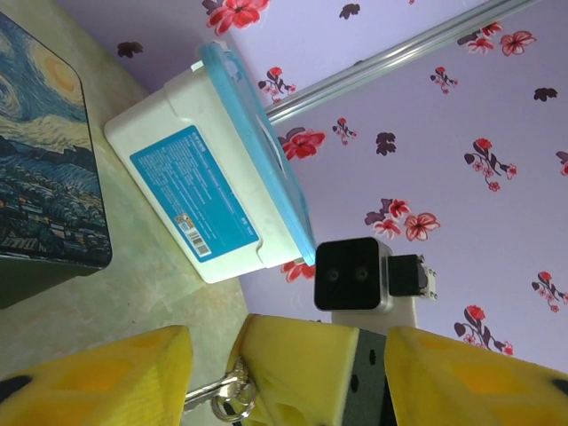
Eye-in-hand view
Q: Hey, could you tell me where the blue label sits relative to the gripper camera? Give me x, y, z in inches, with the axes defined as x forward, y right, z up.
A: [17.9, -5.4, 2.3]
Q: What translation vector, in inches, points from the camera to the barcode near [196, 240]? Axes: x forward, y right, z up.
A: [19.9, -5.0, -1.6]
